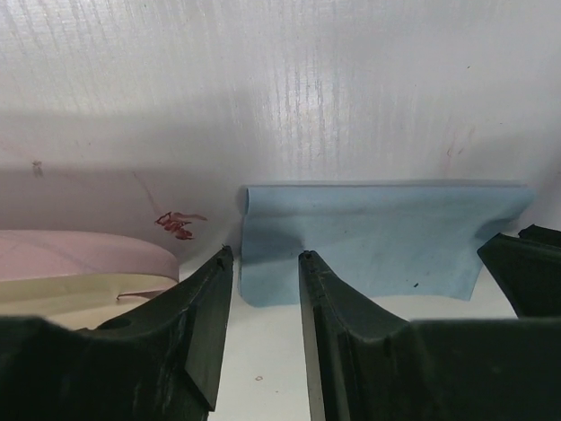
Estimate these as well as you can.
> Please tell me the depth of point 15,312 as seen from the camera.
5.4 inches from the camera.
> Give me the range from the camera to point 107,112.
Roughly 4.3 inches.
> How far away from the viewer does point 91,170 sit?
Around 4.7 inches.
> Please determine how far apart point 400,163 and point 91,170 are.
About 4.6 inches apart.
